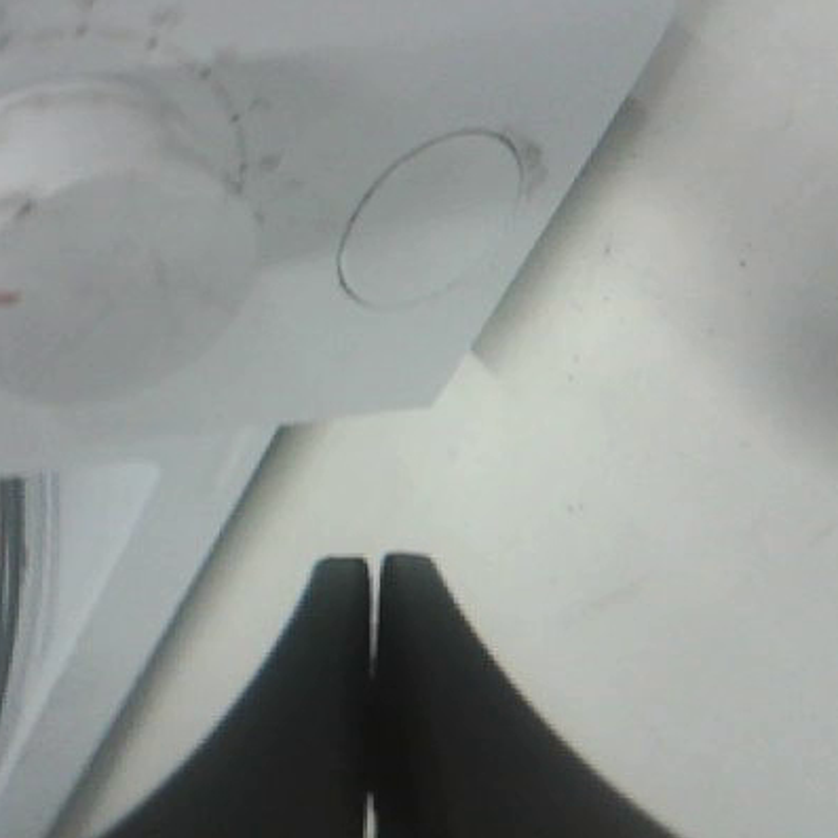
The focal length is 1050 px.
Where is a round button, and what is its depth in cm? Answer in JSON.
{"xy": [431, 216], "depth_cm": 16.6}
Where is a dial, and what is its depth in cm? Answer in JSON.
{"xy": [91, 283], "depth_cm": 11.6}
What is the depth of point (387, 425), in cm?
24.7
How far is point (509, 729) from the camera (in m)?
0.082
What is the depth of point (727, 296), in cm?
18.1
